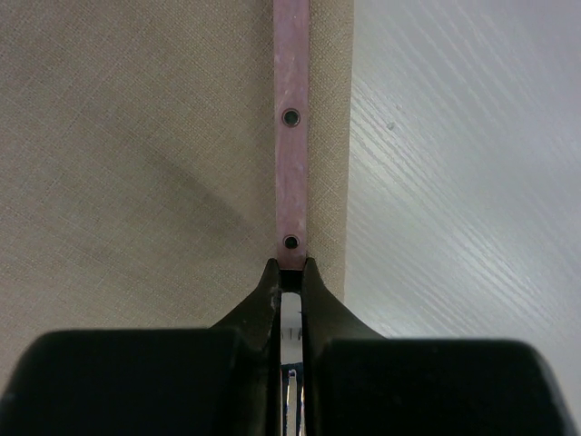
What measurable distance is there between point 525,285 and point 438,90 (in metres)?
0.125

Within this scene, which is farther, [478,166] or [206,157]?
[478,166]

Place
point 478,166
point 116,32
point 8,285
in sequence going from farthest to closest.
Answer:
1. point 478,166
2. point 8,285
3. point 116,32

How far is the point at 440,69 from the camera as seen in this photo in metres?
0.144

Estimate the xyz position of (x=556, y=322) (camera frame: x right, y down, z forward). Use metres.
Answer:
(0.159, 0.063, 0.215)

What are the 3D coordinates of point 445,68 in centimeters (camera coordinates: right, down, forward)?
(6.1, -6.2, 14.4)

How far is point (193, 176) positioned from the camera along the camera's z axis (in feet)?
0.454

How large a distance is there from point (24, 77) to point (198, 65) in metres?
0.056

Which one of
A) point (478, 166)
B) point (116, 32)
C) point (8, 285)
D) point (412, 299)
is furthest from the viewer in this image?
point (412, 299)

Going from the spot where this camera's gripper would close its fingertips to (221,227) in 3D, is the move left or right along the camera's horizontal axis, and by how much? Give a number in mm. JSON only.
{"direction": "left", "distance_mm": 29}

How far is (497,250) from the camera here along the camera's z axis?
0.184 m

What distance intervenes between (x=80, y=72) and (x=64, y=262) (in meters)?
0.073

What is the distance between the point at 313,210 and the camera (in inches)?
5.81

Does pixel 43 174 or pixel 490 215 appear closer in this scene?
pixel 43 174

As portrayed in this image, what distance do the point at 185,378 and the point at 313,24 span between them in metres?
0.127

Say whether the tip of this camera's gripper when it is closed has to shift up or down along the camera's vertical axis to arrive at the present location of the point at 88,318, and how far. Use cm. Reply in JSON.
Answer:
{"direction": "down", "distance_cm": 2.3}

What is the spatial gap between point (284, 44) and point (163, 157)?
0.197 ft

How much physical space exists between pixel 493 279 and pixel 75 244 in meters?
0.202

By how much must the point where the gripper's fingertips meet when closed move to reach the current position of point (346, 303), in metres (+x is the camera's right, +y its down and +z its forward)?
(0.027, 0.023, 0.027)

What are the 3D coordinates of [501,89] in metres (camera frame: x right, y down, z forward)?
(0.089, -0.057, 0.153)

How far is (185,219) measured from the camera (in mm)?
144

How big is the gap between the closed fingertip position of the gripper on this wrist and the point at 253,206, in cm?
2.9

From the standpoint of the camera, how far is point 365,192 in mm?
157

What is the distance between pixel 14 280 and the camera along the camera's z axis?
13.9cm

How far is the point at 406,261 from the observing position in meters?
0.175

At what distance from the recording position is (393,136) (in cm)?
15.0

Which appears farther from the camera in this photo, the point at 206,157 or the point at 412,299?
the point at 412,299
